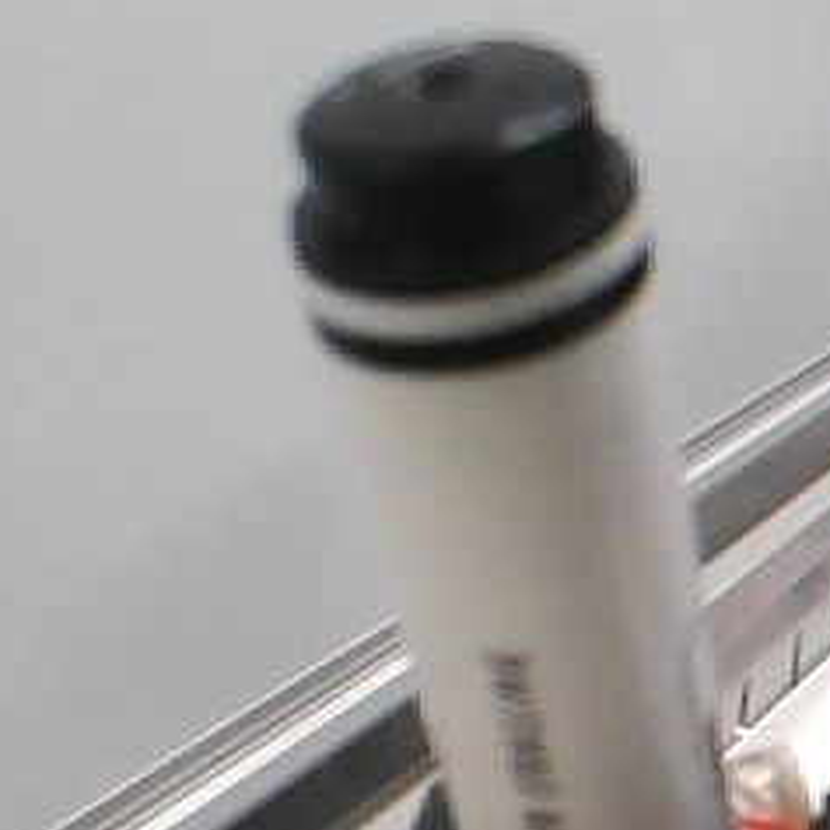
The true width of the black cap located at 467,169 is 1.2 centimeters.
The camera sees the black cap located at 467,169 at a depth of 6.5 centimeters.
